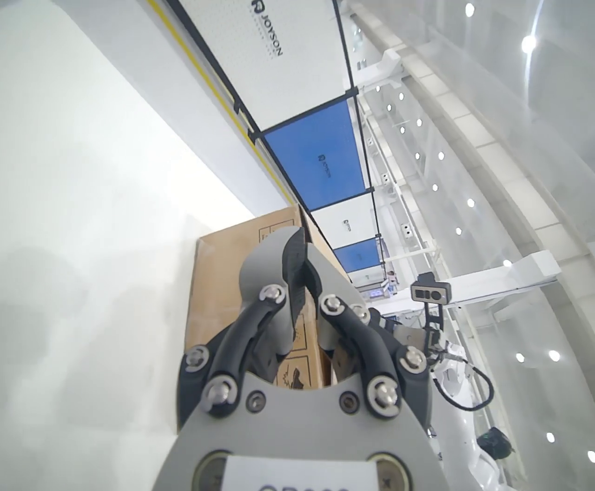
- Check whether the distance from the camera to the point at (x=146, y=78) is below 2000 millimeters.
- yes
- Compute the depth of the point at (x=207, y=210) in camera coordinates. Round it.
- 37 centimeters
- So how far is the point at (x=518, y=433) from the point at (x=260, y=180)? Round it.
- 714 centimeters
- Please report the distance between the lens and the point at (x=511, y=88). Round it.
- 360 centimeters
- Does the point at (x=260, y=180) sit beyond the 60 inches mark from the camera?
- yes
